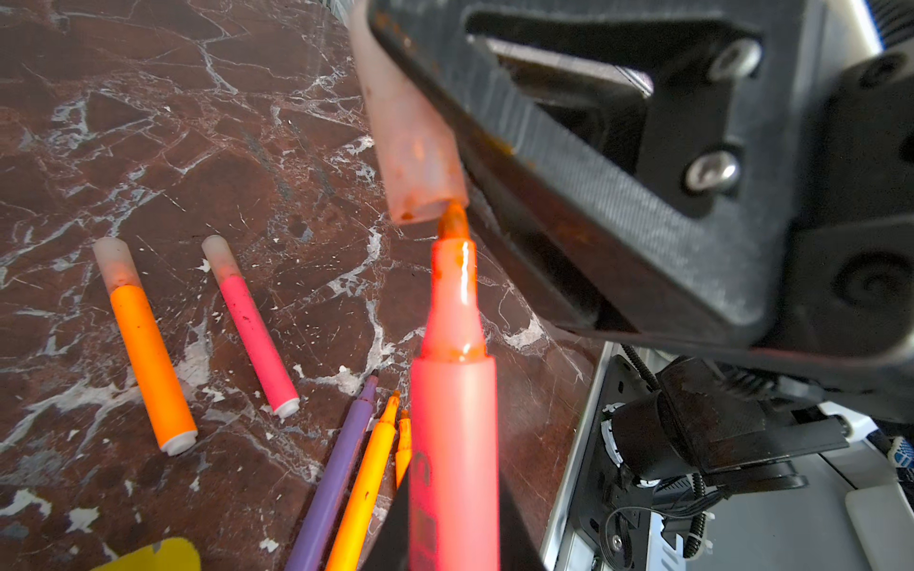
> If the camera image were flipped horizontally, on which side of the pen cap near x=112, y=252 would the pink pen near x=281, y=391 appear, right or left?
left
> Which of the purple pen near x=309, y=546 or the orange pen near x=157, y=379 would come nearer the other if slid rightward in the camera's view?
the orange pen
> In a swap of the purple pen near x=309, y=546 and the pen cap near x=112, y=252, is the purple pen near x=309, y=546's trip across the image toward the right or left?
left
> Scanning upward from the bottom edge of the image, which of the orange pen near x=157, y=379 or the purple pen near x=309, y=546 do you hit first?
the purple pen
